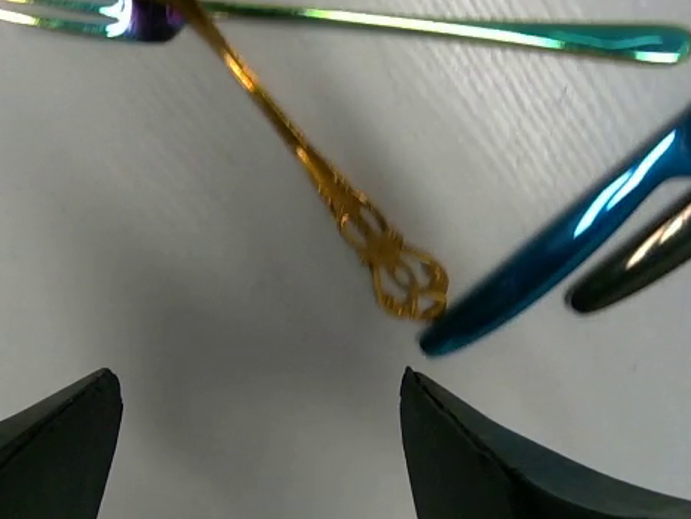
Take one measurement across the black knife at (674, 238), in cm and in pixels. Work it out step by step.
Actual size ≈ 1.6 cm
Opposite edges: (660, 220), (690, 258)
Size in pixels = √((690 − 660)² + (258 − 220)²) = 48 px
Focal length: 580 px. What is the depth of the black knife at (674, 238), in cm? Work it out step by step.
Depth = focal length × actual size ÷ size in pixels = 580 × 1.6 ÷ 48 = 19.3 cm
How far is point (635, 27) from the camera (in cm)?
17.0
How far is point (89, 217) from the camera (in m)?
0.22
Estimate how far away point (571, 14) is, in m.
0.17
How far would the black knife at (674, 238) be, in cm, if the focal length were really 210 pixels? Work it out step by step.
Depth = focal length × actual size ÷ size in pixels = 210 × 1.6 ÷ 48 = 7.0 cm
